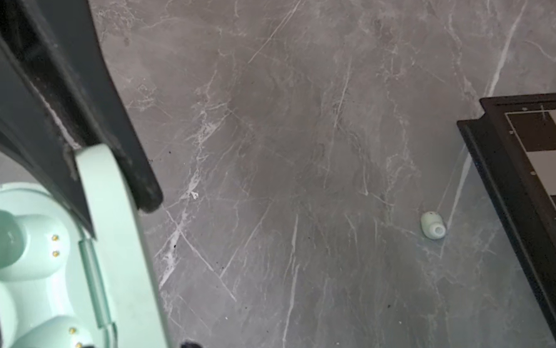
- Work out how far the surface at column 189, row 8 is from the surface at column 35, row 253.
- Approximately 17.4 in.
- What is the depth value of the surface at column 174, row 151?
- Its depth is about 15.9 in.
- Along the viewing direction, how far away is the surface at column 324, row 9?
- About 20.4 in.
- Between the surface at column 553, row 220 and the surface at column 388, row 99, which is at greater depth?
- The surface at column 388, row 99 is the farther one.
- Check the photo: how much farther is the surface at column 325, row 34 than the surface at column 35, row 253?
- Looks like 16.0 in.
